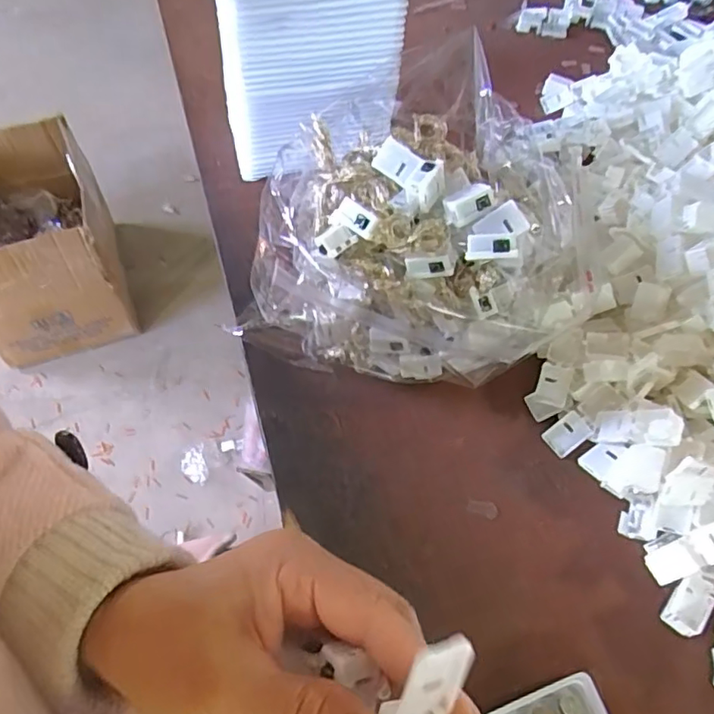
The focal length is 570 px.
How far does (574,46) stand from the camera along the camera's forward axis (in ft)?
2.097

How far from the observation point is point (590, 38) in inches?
25.56

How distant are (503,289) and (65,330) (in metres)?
1.072

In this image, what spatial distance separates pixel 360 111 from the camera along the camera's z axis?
45.9 cm

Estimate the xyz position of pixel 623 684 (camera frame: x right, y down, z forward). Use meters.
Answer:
(0.144, 0.177, 0.305)

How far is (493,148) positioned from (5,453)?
33.1 centimetres

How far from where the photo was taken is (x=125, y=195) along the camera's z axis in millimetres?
1569

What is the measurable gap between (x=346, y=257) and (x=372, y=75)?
203 millimetres

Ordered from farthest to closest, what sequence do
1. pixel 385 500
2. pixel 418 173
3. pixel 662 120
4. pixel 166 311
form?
pixel 166 311
pixel 662 120
pixel 385 500
pixel 418 173

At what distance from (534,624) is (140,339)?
1.114 metres

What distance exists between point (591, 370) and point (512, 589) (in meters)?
0.140

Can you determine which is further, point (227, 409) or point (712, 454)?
point (227, 409)

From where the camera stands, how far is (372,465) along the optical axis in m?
0.370

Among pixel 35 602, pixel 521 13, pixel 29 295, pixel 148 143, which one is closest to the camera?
pixel 35 602

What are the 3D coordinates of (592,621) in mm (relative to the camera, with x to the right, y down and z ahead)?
(133, 150, 321)

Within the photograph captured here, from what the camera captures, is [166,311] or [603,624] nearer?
[603,624]

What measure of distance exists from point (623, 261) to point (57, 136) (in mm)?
1180

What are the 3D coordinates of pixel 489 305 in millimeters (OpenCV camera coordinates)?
(77, -30, 331)

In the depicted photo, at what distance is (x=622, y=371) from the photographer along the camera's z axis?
13.50 inches

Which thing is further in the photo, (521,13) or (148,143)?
(148,143)

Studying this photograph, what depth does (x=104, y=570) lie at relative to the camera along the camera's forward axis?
0.223 meters

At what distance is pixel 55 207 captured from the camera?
49.89 inches

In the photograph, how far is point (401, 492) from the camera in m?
0.362
